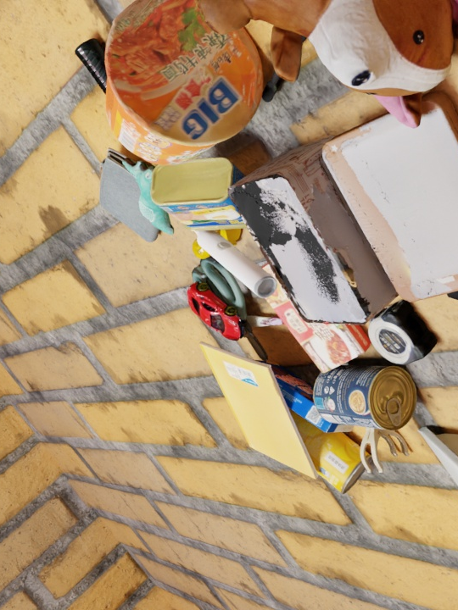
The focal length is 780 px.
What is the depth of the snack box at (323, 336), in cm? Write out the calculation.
Endpoints: (279, 285), (342, 364)
Physical size ≈ 12.2 cm
Apparent size = √((342 - 279)² + (364 - 285)²) = 101 px
Distance = focal length × physical size / apparent size = 780 × 12.2 / 101 = 94.2 cm
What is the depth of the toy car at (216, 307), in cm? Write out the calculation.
Endpoints: (188, 288), (243, 337)
Physical size ≈ 10.1 cm
Apparent size = √((243 - 188)² + (337 - 288)²) = 74 px
Distance = focal length × physical size / apparent size = 780 × 10.1 / 74 = 106.5 cm
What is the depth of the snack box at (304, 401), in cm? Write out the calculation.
Endpoints: (269, 365), (335, 432)
Physical size ≈ 12.8 cm
Apparent size = √((335 - 269)² + (432 - 365)²) = 94 px
Distance = focal length × physical size / apparent size = 780 × 12.8 / 94 = 106.2 cm
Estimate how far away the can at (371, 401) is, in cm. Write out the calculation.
Endpoints: (313, 396), (417, 398)
Physical size ≈ 12.7 cm
Apparent size = √((417 - 313)² + (398 - 396)²) = 104 px
Distance = focal length × physical size / apparent size = 780 × 12.7 / 104 = 95.2 cm
